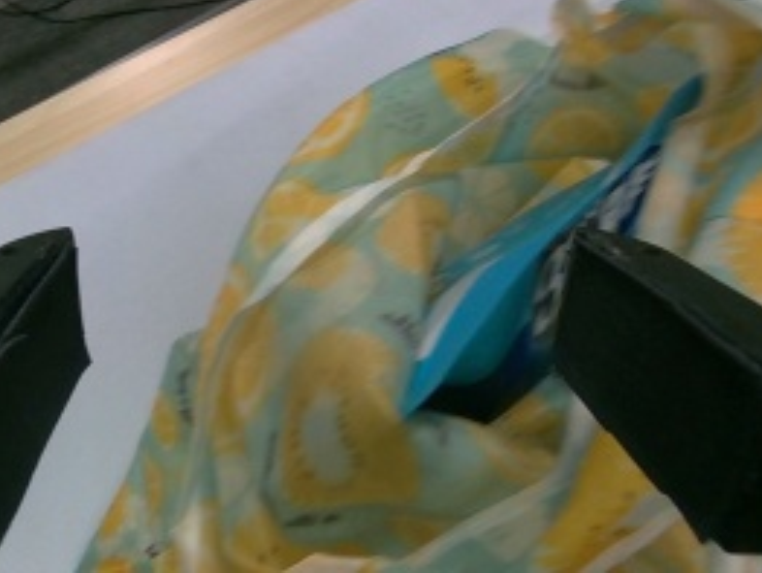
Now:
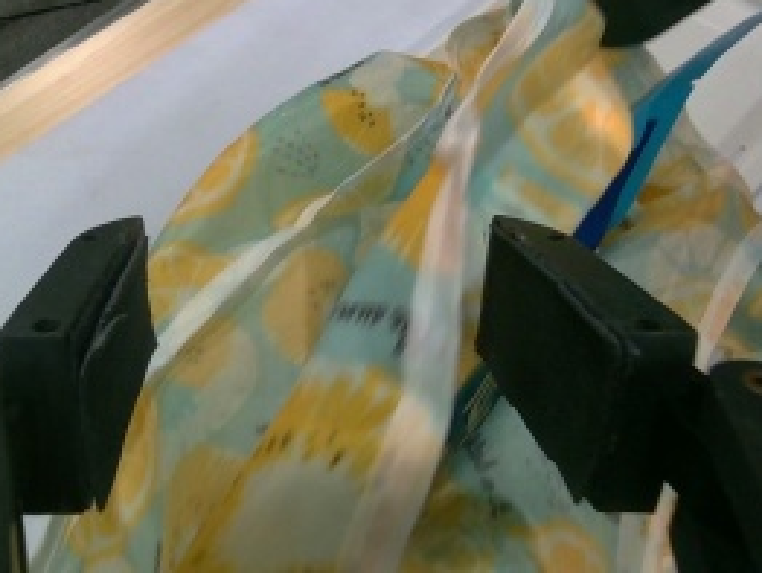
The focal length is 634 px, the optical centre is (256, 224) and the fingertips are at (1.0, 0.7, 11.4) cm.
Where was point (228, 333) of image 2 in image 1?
[342, 252]
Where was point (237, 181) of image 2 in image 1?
[349, 132]
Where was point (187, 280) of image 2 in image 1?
[302, 211]
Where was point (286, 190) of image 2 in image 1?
[393, 143]
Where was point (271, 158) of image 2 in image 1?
[382, 114]
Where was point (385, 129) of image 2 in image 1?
[490, 94]
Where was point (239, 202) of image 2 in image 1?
[351, 150]
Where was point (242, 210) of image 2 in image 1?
[353, 158]
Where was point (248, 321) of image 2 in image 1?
[362, 244]
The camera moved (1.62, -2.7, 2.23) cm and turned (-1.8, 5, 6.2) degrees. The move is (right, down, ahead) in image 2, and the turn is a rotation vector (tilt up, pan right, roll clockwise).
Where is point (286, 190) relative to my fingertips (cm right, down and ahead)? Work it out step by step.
Match in image 1: (393, 143)
Lens distortion: small
Without the rotation = (393, 143) rotated by (1.8, -5, -6.2) degrees = (326, 113)
Disparity in y = 113 − 190 = -77 px
Pixels from centre = 113 − 224 = -111 px
Depth = (focal length × move down − pixels from centre × move ahead) / disparity = (634 × (-2.7) − (-111) × 2.23) / (-77) = (-1711.8 − (-247.53)) / (-77) = -1464.27 / (-77) = 19.0 cm
Right of the camera = (x − centre x) × depth / focal length = (286 − 256) × 19.0 / 634 = 0.9 cm
Down from the camera = (y − centre y) × depth / focal length = (190 − 224) × 19.0 / 634 = -1.0 cm
From the fingertips = (right, down, depth) − fingertips = (0.9, -1.0, 19.0) − (1.0, 0.7, 11.4) = (-0.1, -1.7, 7.6) cm
Between the fingers? no
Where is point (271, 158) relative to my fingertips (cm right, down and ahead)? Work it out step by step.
Match in image 1: (382, 114)
Lens distortion: small
Without the rotation = (382, 114) rotated by (1.8, -5, -6.2) degrees = (312, 85)
Disparity in y = 85 − 158 = -73 px
Pixels from centre = 85 − 224 = -139 px
Depth = (focal length × move down − pixels from centre × move ahead) / disparity = (634 × (-2.7) − (-139) × 2.23) / (-73) = (-1711.8 − (-309.97)) / (-73) = -1401.83 / (-73) = 19.2 cm
Right of the camera = (x − centre x) × depth / focal length = (271 − 256) × 19.2 / 634 = 0.5 cm
Down from the camera = (y − centre y) × depth / focal length = (158 − 224) × 19.2 / 634 = -2.0 cm
From the fingertips = (right, down, depth) − fingertips = (0.5, -2.0, 19.2) − (1.0, 0.7, 11.4) = (-0.5, -2.7, 7.8) cm
Between the fingers? no
